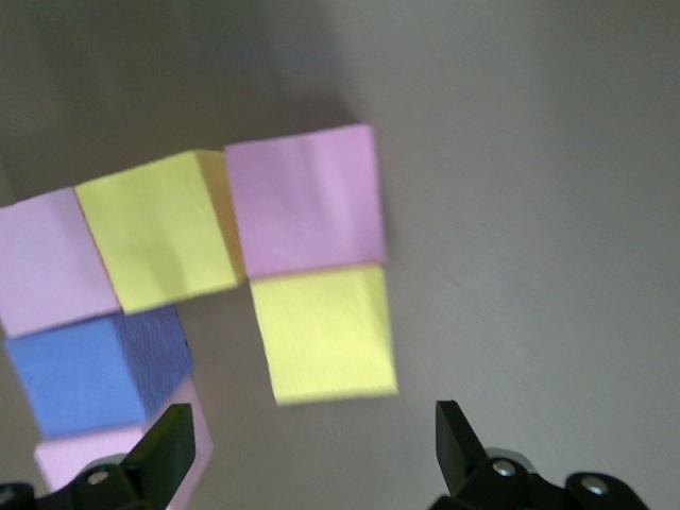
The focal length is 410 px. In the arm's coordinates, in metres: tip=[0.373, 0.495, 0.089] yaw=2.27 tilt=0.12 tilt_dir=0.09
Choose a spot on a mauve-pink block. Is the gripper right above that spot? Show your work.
Mauve-pink block: at (55, 284)
Spot straight below the gripper: (321, 380)
Offset right in the picture ≈ -0.122 m
Offset up in the picture ≈ 0.043 m
Picture right, in the arm's axes = (cos(yaw), sin(yaw)) = (cos(2.27), sin(2.27)) = (-0.644, 0.765)
Picture up, in the arm's axes = (-sin(yaw), cos(yaw)) = (-0.765, -0.644)
Move = offset right × picture right + offset up × picture up = -0.122 × (-0.644, 0.765) + 0.043 × (-0.765, -0.644) = (0.046, -0.121) m
New position = tip + move = (0.373, 0.495) + (0.046, -0.121) = (0.419, 0.374) m
Distance to move = √(0.046² + (-0.121)²) = 0.129 m
Lined up (within 0.02 m)? 0.129 ≥ 0.02, so no
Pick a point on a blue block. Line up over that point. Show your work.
Blue block: at (102, 372)
Spot straight below the gripper: (321, 380)
Offset right in the picture ≈ -0.108 m
Offset up in the picture ≈ -0.002 m
Picture right, in the arm's axes = (cos(yaw), sin(yaw)) = (cos(2.27), sin(2.27)) = (-0.644, 0.765)
Picture up, in the arm's axes = (-sin(yaw), cos(yaw)) = (-0.765, -0.644)
Move = offset right × picture right + offset up × picture up = -0.108 × (-0.644, 0.765) + (-0.002) × (-0.765, -0.644) = (0.071, -0.081) m
New position = tip + move = (0.373, 0.495) + (0.071, -0.081) = (0.444, 0.414) m
Distance to move = √(0.071² + (-0.081)²) = 0.108 m
Lined up already (within 0.02 m)? 0.108 ≥ 0.02, so no
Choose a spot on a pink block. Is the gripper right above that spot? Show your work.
Pink block: at (305, 190)
Spot straight below the gripper: (321, 380)
Offset right in the picture ≈ -0.006 m
Offset up in the picture ≈ 0.083 m
Picture right, in the arm's axes = (cos(yaw), sin(yaw)) = (cos(2.27), sin(2.27)) = (-0.644, 0.765)
Picture up, in the arm's axes = (-sin(yaw), cos(yaw)) = (-0.765, -0.644)
Move = offset right × picture right + offset up × picture up = -0.006 × (-0.644, 0.765) + 0.083 × (-0.765, -0.644) = (-0.060, -0.058) m
New position = tip + move = (0.373, 0.495) + (-0.060, -0.058) = (0.313, 0.437) m
Distance to move = √((-0.060)² + (-0.058)²) = 0.083 m
Lined up (within 0.02 m)? 0.083 ≥ 0.02, so no
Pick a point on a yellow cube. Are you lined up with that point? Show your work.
Yellow cube: at (159, 217)
Spot straight below the gripper: (321, 380)
Offset right in the picture ≈ -0.070 m
Offset up in the picture ≈ 0.073 m
Picture right, in the arm's axes = (cos(yaw), sin(yaw)) = (cos(2.27), sin(2.27)) = (-0.644, 0.765)
Picture up, in the arm's axes = (-sin(yaw), cos(yaw)) = (-0.765, -0.644)
Move = offset right × picture right + offset up × picture up = -0.070 × (-0.644, 0.765) + 0.073 × (-0.765, -0.644) = (-0.011, -0.101) m
New position = tip + move = (0.373, 0.495) + (-0.011, -0.101) = (0.362, 0.394) m
Distance to move = √((-0.011)² + (-0.101)²) = 0.102 m
Lined up (within 0.02 m)? 0.102 ≥ 0.02, so no
